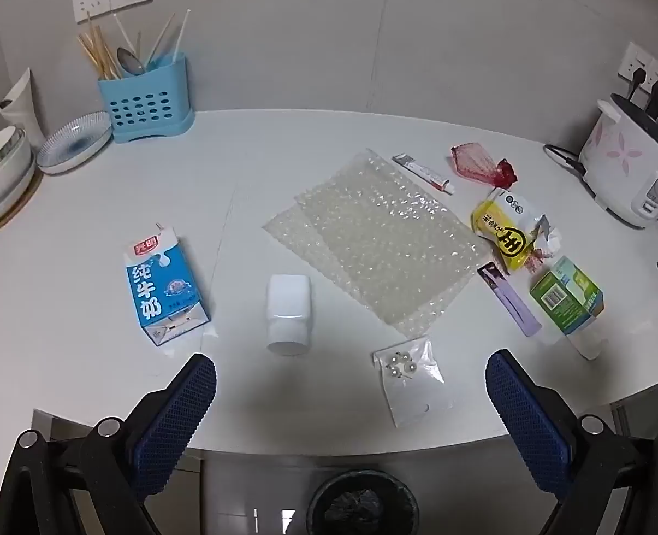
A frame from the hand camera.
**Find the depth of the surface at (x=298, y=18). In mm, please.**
419 mm

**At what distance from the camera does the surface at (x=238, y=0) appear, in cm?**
38.4 cm

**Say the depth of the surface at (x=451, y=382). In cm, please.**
29.0 cm

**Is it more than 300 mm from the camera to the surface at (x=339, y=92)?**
Yes

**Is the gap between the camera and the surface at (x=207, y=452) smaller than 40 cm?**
Yes

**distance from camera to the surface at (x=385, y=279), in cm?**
35.5 cm

